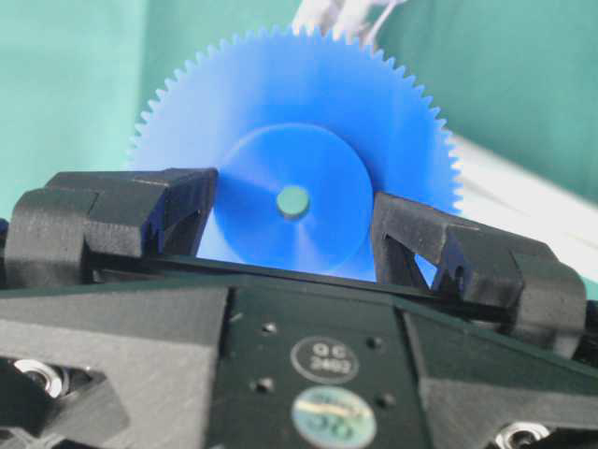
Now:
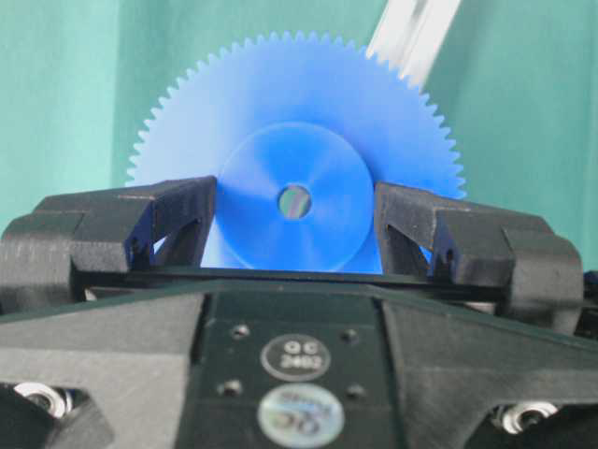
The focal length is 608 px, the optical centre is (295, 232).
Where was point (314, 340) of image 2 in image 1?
moved
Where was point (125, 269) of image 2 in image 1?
moved
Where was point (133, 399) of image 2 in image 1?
moved
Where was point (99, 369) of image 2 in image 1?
moved
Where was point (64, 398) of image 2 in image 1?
moved
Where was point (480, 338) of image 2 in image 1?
moved
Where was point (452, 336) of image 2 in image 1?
moved
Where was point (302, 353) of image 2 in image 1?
moved
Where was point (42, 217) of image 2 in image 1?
moved
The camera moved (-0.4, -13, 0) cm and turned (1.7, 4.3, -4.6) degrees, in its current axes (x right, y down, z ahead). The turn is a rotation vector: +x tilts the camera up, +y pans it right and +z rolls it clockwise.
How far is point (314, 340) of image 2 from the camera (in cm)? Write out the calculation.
Same point in image 1: it moved, so can't triangulate
Depth by eye ≈ 8.7 cm
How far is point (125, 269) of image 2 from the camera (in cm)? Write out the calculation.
Same point in image 1: it moved, so can't triangulate
Depth by eye ≈ 11.7 cm
